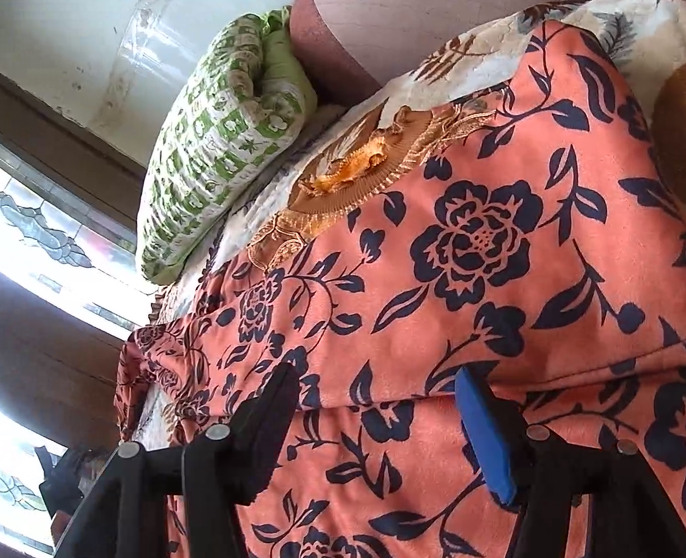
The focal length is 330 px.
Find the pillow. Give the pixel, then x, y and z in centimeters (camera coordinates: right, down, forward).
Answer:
(209, 148), at (-19.5, -18.6, 41.0)

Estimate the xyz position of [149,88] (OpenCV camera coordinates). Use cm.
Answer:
(-64.5, -61.1, 78.0)

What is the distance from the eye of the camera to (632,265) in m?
0.08

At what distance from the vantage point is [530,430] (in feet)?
0.23

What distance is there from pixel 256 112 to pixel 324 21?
0.562ft

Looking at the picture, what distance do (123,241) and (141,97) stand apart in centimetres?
49.8

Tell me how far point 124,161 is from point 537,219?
129.0 cm

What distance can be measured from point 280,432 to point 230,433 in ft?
0.07

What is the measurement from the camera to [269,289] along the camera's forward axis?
279mm

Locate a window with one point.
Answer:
[24, 238]

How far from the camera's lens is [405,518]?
113 mm

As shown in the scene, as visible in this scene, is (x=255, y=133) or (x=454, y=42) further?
(x=255, y=133)

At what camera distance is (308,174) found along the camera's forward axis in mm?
374

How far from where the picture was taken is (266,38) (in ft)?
1.58

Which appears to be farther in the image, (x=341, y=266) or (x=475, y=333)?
(x=341, y=266)

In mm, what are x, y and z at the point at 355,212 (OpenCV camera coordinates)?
(9, -48, 234)

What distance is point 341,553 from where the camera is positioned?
120 millimetres

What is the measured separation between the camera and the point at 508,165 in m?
0.15

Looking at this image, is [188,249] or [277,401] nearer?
[277,401]
